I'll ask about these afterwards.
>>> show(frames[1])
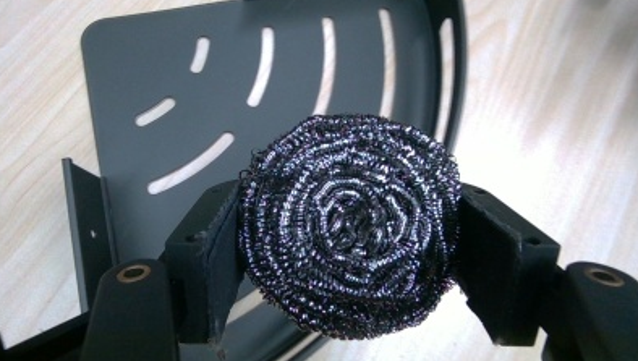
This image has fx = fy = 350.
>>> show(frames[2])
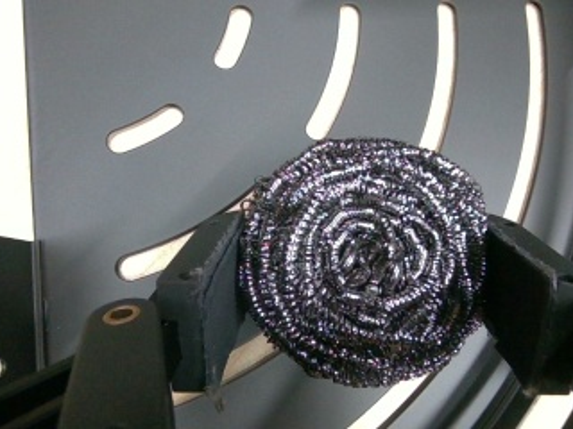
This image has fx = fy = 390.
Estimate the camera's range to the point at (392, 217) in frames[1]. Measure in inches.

3.3

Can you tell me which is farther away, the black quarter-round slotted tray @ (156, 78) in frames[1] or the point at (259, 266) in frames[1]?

black quarter-round slotted tray @ (156, 78) in frames[1]

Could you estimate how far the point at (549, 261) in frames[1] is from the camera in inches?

2.7

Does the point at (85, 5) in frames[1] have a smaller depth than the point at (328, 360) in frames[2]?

Nope.

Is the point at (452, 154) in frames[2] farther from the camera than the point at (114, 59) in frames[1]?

Nope.

